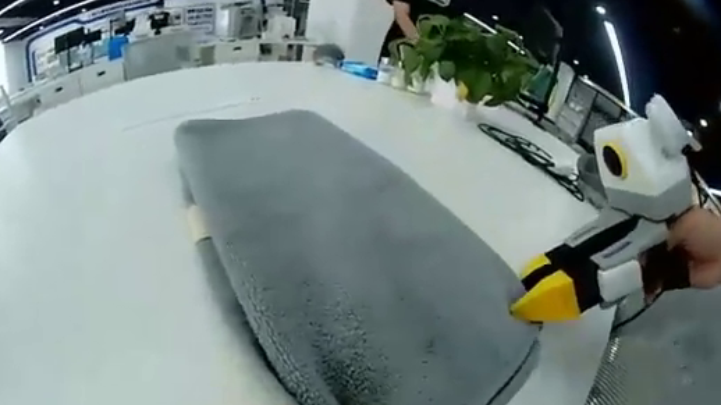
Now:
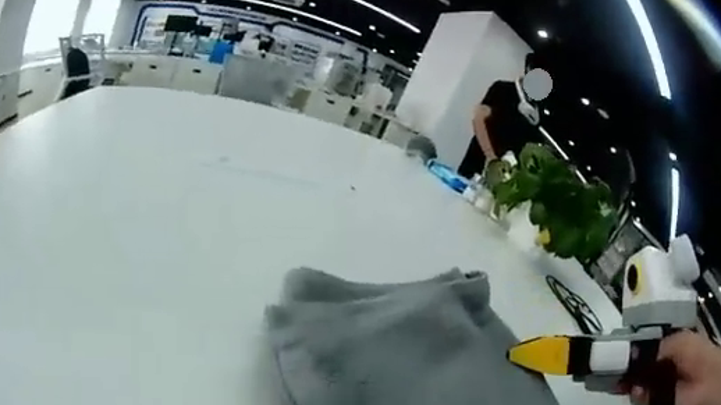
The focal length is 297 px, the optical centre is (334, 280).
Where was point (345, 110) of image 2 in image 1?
[255, 50]
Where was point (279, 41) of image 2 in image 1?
[172, 13]
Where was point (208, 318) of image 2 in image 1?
[146, 205]
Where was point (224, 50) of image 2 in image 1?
[120, 44]
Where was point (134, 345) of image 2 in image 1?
[98, 240]
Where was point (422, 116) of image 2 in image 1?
[332, 31]
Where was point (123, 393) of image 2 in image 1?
[93, 268]
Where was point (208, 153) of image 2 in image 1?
[128, 121]
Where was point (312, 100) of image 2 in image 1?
[219, 53]
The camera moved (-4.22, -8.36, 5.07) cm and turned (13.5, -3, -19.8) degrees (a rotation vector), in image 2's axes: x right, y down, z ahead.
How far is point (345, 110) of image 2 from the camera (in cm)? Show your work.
Same point in image 1: (255, 50)
Lens distortion: too large to triangulate
Depth ≈ 234.1 cm
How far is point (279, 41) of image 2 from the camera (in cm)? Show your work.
Same point in image 1: (172, 13)
Lens distortion: too large to triangulate
Depth ≈ 450.0 cm
